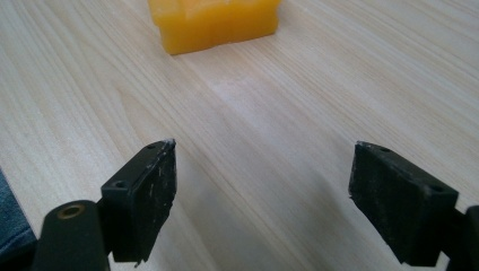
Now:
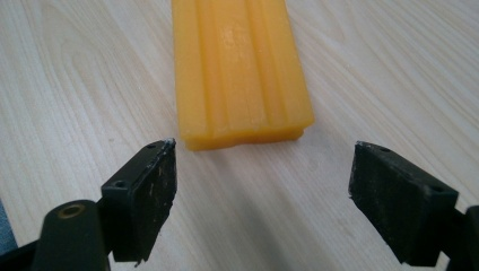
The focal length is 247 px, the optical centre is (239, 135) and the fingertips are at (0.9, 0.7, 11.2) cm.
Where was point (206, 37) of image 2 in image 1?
out of view
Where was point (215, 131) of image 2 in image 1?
[187, 11]
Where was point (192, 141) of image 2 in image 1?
[166, 29]
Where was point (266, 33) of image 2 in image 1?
out of view
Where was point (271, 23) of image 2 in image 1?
out of view
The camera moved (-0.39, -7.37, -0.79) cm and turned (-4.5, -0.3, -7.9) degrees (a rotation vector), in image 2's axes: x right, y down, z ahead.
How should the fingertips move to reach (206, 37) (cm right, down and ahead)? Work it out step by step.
Match in image 1: out of view, so can't triangulate
Depth by eye ≈ 14.3 cm
Right of the camera = (x − centre x) × depth ÷ focal length = (206 − 239) × 14.3 ÷ 247 = -1.9 cm
Down from the camera = (y − centre y) × depth ÷ focal length = (37 − 135) × 14.3 ÷ 247 = -5.7 cm
From the fingertips = (right, down, depth) − fingertips = (-1.9, -5.7, 14.3) − (0.9, 0.7, 11.2) = (-2.8, -6.4, 3.1) cm
Is that point where the fingertips would close? no
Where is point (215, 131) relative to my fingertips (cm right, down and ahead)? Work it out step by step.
Match in image 1: (187, 11)
Lens distortion: small
Corrected for the turn = (187, 11) rotated by (4.5, 0.3, 7.9) degrees = (206, -20)
Parallax in y = -20 − 131 = -151 px
Pixels from centre = -20 − 135 = -155 px
Depth = (focal length × move down − pixels from centre × move ahead) ÷ parallax = (247 × (-7.37) − (-155) × (-0.79)) ÷ (-151) = (-1820.39 − 122.45) ÷ (-151) = -1942.84 ÷ (-151) = 12.9 cm
Right of the camera = (x − centre x) × depth ÷ focal length = (215 − 239) × 12.9 ÷ 247 = -1.3 cm
Down from the camera = (y − centre y) × depth ÷ focal length = (131 − 135) × 12.9 ÷ 247 = -0.2 cm
From the fingertips = (right, down, depth) − fingertips = (-1.3, -0.2, 12.9) − (0.9, 0.7, 11.2) = (-2.2, -0.9, 1.7) cm
Is that point where the fingertips would close? no
